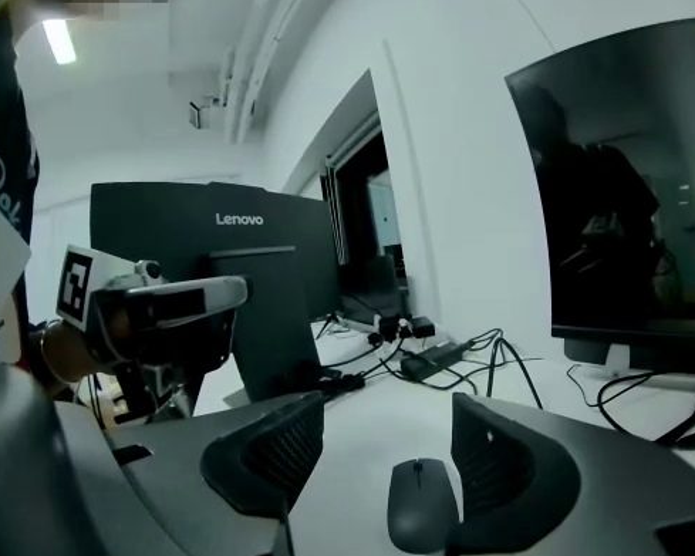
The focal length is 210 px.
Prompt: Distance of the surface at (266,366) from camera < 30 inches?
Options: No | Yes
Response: Yes

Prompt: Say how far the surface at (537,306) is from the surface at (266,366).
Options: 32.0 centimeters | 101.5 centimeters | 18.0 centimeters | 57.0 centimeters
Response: 57.0 centimeters

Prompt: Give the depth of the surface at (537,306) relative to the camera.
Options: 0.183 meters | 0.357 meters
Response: 0.357 meters

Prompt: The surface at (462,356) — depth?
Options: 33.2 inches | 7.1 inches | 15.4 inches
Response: 15.4 inches

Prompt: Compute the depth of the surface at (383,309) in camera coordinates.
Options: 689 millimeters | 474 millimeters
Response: 689 millimeters

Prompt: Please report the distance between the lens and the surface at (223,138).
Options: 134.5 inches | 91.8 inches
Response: 91.8 inches

